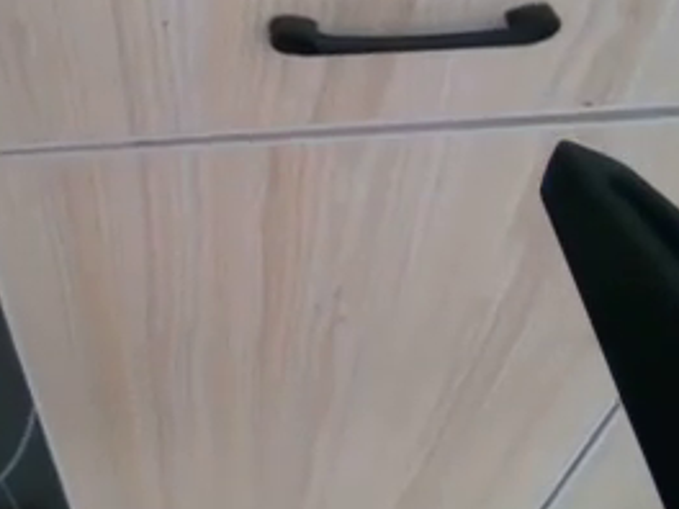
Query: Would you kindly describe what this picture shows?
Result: It shows a close-up of light wood-grain cabinet fronts with a dark horizontal handle near the top, and a black, tapered shape reaching in from the right.
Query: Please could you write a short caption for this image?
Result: A close view of pale wood-grain cabinet panels with a black handle.
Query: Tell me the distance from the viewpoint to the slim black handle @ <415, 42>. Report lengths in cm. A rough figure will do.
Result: Roughly 41 cm.
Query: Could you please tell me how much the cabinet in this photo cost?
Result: I'm sorry, but the photo can't show what the cabinet cost.
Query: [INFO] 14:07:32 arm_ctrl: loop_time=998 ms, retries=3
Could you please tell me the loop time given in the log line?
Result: The loop time in the log line is 998 ms.
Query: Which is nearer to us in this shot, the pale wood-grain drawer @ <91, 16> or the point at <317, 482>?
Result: The pale wood-grain drawer @ <91, 16> is closer to the camera.
